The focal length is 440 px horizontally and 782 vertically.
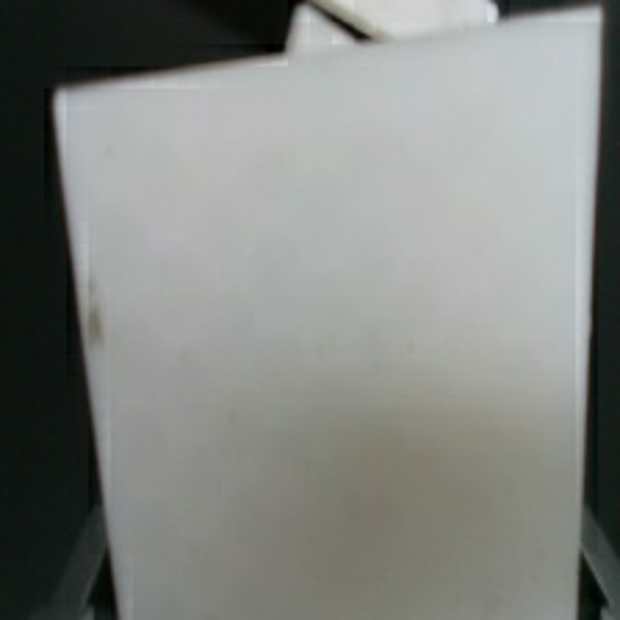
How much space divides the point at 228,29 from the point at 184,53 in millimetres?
22

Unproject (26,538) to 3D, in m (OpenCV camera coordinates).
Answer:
(-0.158, 0.072, 0.239)

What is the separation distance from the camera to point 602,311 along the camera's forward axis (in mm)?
241

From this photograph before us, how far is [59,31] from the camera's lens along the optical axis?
0.659 ft

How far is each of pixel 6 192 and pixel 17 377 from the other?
5.4 cm

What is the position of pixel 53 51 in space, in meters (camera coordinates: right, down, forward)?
(-0.120, -0.066, 0.202)

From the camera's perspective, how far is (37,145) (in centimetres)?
20.8

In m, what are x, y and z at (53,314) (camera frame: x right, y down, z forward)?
(-0.131, 0.003, 0.222)

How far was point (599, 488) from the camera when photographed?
0.261 meters

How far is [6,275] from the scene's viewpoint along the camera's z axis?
216 millimetres

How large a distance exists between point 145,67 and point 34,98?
0.169 ft

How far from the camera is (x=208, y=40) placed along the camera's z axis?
207mm

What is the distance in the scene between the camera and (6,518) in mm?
236

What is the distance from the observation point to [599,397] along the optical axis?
25.1cm

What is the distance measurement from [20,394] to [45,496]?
0.035m

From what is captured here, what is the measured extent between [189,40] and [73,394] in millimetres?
120

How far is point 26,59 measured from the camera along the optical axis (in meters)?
0.201

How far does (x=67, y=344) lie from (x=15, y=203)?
4.5 cm
